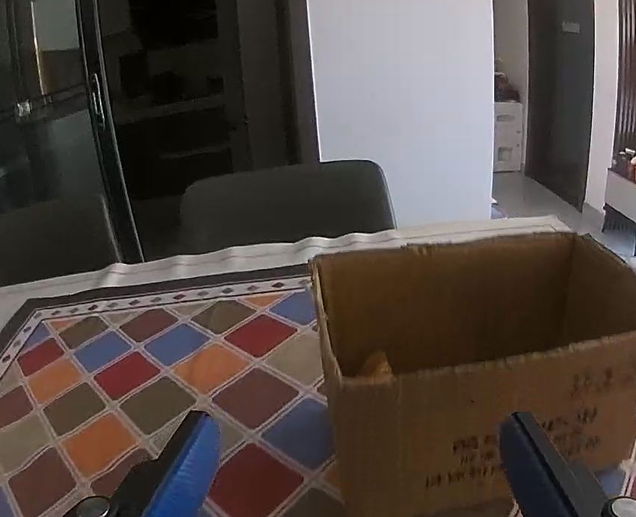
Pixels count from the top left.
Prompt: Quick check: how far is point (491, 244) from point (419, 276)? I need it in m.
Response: 0.06 meters

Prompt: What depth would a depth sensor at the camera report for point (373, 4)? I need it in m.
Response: 1.27 meters

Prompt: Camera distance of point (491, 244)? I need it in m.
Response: 0.35 meters

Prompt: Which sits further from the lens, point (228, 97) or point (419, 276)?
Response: point (228, 97)

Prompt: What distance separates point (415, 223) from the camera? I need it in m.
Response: 1.59 meters

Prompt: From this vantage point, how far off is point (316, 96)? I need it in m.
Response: 1.38 meters

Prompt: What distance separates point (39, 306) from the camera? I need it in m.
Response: 0.67 meters

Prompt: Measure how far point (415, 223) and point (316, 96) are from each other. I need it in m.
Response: 0.56 meters

